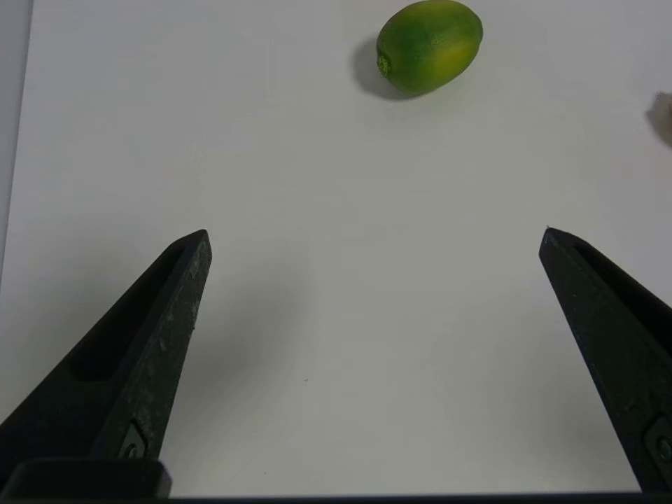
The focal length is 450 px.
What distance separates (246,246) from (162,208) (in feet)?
0.256

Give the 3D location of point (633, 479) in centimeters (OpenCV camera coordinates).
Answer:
(18.3, 14.0, 27.2)

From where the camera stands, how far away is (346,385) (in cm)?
30.3

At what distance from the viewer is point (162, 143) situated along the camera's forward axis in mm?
379

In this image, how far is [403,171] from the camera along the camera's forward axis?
35.5 centimetres

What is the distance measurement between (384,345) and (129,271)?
0.198 metres

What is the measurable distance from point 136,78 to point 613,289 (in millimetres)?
423

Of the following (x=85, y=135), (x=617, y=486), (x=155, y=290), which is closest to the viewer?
(x=155, y=290)

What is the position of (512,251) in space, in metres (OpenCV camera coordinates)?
(0.128, 0.000, 0.327)

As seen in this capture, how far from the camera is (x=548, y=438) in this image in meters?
0.283

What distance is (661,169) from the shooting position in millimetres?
341

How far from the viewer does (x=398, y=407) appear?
296mm

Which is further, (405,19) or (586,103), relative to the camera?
(586,103)

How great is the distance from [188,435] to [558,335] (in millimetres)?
259

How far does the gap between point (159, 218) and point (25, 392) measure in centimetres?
15.4

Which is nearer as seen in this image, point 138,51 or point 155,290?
point 155,290

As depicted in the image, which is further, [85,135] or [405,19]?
[85,135]

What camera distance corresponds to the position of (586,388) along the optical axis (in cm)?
29.2

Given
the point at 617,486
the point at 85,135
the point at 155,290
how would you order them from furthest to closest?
the point at 85,135
the point at 617,486
the point at 155,290

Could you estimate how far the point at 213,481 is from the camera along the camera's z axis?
289 mm

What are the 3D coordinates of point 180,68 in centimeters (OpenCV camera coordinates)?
(-14.0, -16.5, 40.5)

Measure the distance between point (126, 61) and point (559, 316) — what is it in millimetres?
422

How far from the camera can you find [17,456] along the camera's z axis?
0.062 metres
